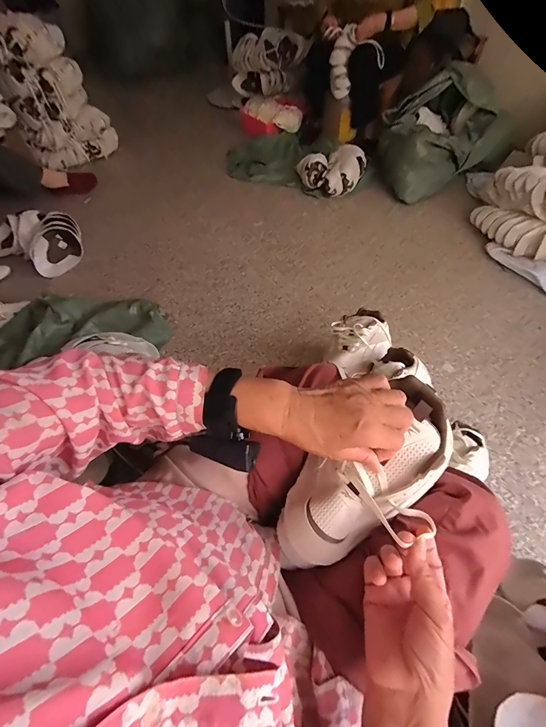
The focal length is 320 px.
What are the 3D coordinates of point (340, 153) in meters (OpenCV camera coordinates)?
(0.305, -0.947, 1.431)

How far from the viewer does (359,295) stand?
1.144 metres

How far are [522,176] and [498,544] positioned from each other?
135.3cm

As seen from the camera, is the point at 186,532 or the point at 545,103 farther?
the point at 545,103

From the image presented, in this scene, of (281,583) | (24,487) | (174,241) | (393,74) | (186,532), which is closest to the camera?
(24,487)

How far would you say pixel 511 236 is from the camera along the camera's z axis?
3.962 ft

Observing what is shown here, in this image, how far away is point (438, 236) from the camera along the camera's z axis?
4.422 ft

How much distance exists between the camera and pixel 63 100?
1234 mm

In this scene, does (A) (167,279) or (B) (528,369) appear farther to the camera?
(A) (167,279)

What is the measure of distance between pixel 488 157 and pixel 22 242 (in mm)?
1966

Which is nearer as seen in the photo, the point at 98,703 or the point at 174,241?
the point at 98,703

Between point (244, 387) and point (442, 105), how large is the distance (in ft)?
6.538

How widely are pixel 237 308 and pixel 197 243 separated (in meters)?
0.390

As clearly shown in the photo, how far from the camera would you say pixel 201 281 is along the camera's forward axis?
117.7cm

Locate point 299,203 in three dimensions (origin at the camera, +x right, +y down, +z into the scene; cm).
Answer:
(12.2, -73.5, 145.3)

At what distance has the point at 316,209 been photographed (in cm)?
144.0

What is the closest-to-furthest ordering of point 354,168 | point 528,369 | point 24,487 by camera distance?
point 24,487 → point 528,369 → point 354,168

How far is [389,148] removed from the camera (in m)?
1.445

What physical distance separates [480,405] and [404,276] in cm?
54.2

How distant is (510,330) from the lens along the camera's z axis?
41.98 inches

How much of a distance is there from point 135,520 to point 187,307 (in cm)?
93.3

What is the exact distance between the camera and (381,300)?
1131 millimetres

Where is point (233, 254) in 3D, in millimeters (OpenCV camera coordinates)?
(-158, -437, 1265)
